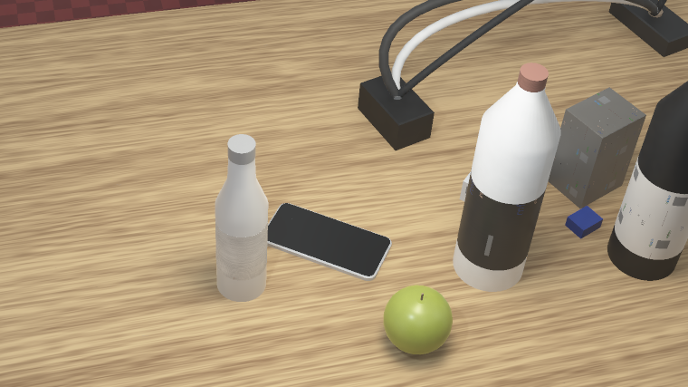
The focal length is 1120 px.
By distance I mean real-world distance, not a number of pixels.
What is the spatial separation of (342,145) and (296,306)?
0.952ft

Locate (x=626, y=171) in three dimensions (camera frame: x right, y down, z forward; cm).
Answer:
(37.8, -2.9, 149.7)

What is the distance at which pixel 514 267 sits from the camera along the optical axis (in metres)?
1.35

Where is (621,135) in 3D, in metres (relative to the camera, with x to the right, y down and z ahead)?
(0.351, -0.073, 1.417)

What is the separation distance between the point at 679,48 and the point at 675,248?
0.48 m

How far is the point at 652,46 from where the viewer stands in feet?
5.68

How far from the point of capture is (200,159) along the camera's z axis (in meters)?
1.50

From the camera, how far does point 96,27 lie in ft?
5.52

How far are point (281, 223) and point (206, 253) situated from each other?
0.336 ft

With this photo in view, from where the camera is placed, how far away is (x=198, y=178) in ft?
4.83

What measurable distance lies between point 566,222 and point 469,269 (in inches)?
6.87

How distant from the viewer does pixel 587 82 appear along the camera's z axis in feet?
5.46

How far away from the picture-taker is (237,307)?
132.7cm

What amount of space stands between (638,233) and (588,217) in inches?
4.05

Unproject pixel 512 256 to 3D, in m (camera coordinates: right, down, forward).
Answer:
(0.200, 0.074, 1.328)

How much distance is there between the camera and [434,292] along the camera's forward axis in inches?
50.26

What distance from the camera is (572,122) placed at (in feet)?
4.67

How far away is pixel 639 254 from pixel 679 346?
12.0cm
